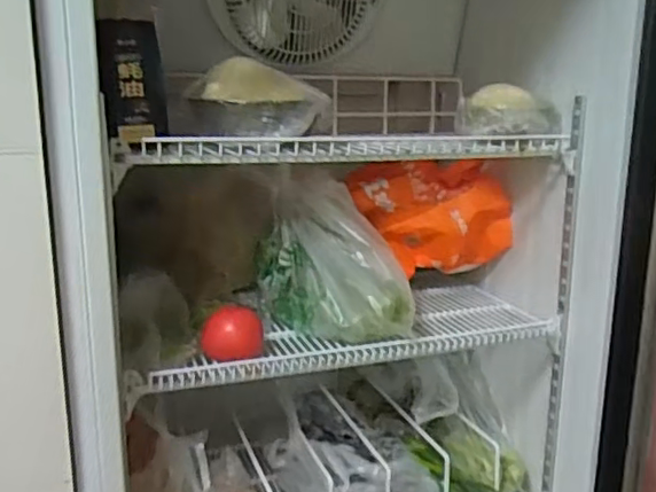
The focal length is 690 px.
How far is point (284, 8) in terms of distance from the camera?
94.7 cm

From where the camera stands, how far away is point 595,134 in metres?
0.842

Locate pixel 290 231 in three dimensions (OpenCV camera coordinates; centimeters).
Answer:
(-4.7, -1.9, 86.7)

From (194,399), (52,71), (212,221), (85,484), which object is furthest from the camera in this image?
(194,399)

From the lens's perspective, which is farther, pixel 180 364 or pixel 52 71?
pixel 180 364

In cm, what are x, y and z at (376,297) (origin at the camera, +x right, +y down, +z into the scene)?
(5.7, 6.0, 80.4)

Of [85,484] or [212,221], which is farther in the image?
[212,221]

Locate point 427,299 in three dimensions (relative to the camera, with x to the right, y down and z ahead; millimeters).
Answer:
(146, 79, 1013)

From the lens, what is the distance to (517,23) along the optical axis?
3.407 ft

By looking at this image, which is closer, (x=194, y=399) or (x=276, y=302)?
(x=276, y=302)

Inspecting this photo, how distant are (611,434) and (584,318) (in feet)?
0.477

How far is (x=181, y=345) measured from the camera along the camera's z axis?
781mm

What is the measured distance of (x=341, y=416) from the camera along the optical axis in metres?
1.035

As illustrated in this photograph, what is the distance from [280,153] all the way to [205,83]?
129 millimetres

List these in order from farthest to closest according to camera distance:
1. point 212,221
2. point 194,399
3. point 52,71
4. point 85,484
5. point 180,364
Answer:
1. point 194,399
2. point 212,221
3. point 180,364
4. point 85,484
5. point 52,71

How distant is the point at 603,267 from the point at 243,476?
0.517 meters

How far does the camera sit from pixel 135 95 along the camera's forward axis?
69.3cm

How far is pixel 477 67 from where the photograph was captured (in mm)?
1096

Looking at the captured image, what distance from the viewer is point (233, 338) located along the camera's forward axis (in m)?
0.779

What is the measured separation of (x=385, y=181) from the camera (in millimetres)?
1116

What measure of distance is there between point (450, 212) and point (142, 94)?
1.539 ft

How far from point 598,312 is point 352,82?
457mm

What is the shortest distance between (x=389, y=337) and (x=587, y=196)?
305 mm
